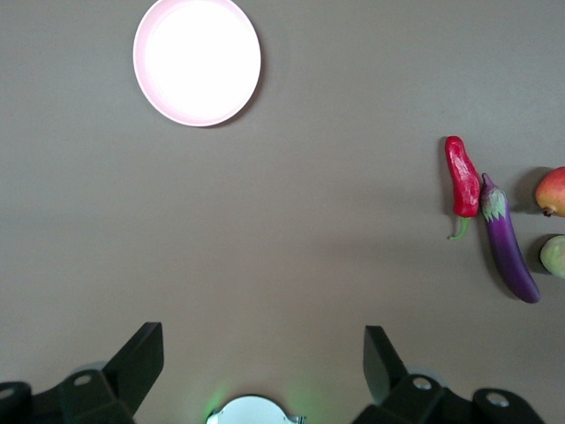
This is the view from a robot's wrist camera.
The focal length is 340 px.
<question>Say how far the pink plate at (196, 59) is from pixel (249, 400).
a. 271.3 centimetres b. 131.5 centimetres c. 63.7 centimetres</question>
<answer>c</answer>
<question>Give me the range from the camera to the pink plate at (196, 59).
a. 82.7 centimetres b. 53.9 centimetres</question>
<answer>b</answer>
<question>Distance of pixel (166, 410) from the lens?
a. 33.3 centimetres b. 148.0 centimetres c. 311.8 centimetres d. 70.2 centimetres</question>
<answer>d</answer>
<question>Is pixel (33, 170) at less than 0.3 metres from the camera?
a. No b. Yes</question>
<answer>a</answer>
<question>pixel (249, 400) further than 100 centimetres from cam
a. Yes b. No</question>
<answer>b</answer>
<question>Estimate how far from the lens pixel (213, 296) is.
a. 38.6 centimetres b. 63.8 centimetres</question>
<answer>b</answer>
